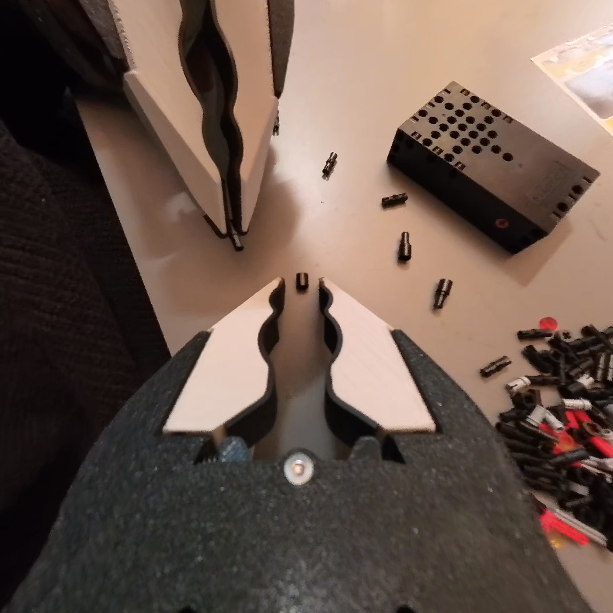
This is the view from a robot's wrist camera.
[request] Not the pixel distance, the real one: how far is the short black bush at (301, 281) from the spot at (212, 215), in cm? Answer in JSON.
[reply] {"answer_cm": 5.9}
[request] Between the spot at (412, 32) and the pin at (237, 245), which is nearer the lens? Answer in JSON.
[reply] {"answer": "pin at (237, 245)"}
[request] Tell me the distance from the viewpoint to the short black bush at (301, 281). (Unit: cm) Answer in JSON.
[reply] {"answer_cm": 15.2}
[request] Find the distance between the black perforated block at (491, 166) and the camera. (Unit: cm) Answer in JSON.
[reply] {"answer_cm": 15.0}
